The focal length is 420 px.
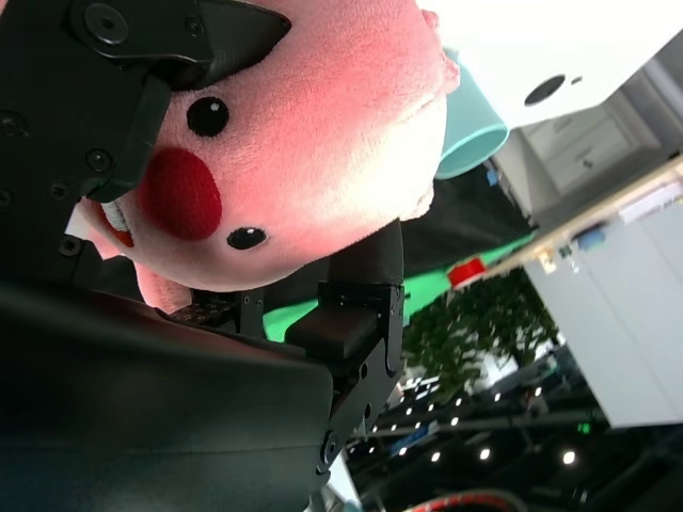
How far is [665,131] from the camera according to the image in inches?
69.19

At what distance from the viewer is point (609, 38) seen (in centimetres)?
50.0

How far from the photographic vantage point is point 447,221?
3.153 feet

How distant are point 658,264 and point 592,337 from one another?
2.041 feet

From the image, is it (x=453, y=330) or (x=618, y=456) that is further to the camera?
(x=453, y=330)

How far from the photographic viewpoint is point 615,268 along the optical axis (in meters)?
2.119

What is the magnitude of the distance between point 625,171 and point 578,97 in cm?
142.0

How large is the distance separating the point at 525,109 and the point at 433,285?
1.980 feet

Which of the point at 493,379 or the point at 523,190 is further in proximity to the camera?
the point at 493,379

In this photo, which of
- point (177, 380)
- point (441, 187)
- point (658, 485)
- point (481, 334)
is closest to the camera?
point (177, 380)

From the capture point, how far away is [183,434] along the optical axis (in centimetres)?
6.2

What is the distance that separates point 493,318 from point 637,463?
2.037 m

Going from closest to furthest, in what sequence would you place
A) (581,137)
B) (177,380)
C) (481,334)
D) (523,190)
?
1. (177,380)
2. (581,137)
3. (523,190)
4. (481,334)

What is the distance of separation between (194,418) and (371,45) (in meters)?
0.081

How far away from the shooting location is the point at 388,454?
3997mm

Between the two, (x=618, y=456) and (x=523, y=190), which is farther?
(x=618, y=456)

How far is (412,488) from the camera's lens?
394.7 centimetres

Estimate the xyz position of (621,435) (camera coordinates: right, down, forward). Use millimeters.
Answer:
(1963, 1253, 2945)

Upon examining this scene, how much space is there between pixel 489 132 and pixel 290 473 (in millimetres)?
362

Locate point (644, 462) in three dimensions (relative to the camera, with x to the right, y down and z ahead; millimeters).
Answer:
(1995, 1355, 2768)

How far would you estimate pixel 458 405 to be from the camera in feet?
14.282

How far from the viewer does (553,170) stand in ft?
6.506

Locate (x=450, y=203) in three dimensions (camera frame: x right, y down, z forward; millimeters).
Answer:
(246, -129, 973)
